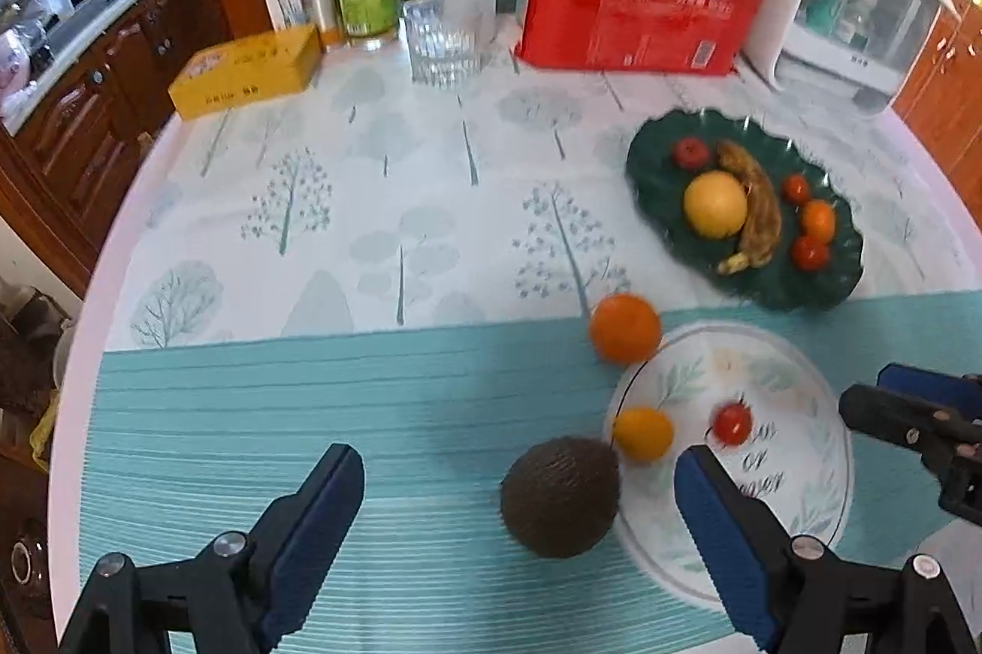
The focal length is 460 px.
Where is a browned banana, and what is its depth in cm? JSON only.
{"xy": [764, 221], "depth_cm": 32.6}
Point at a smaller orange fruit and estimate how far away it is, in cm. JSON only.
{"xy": [626, 330], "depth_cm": 27.6}
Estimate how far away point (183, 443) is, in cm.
25.6
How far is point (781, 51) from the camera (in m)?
0.447
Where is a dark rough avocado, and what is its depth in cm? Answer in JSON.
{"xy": [560, 493], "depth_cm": 20.5}
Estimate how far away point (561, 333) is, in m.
0.312
